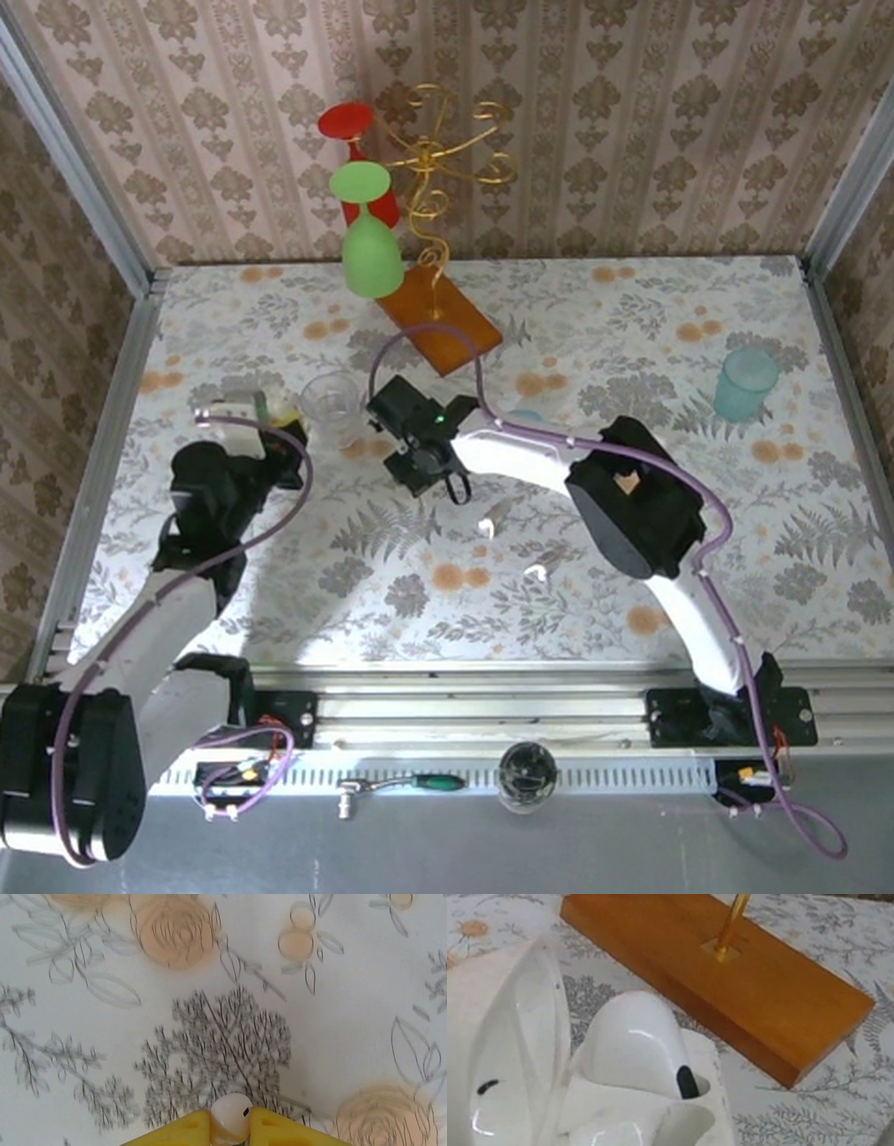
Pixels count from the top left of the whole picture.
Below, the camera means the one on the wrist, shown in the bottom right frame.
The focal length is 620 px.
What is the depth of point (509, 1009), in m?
0.07
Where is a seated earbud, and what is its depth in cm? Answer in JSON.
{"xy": [636, 1049], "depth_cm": 7.6}
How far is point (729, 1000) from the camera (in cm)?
40.9
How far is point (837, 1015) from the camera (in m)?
0.43
